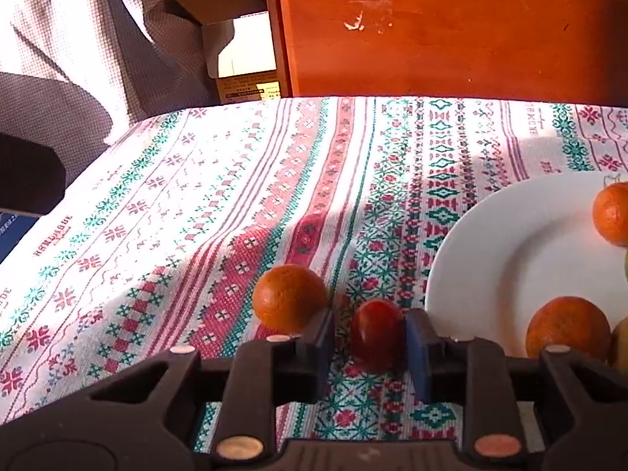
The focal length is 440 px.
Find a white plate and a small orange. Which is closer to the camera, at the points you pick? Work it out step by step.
White plate: pixel (498, 256), depth ≈ 19.1 cm
Small orange: pixel (288, 298), depth ≈ 15.0 cm
Comparison: 15.0 < 19.1
Closer: small orange
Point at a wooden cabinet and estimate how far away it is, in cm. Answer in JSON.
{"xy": [522, 15], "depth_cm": 28.8}
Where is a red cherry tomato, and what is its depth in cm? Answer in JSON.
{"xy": [376, 334], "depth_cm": 14.5}
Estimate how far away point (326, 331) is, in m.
0.114
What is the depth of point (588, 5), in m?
0.269
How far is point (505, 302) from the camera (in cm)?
17.3
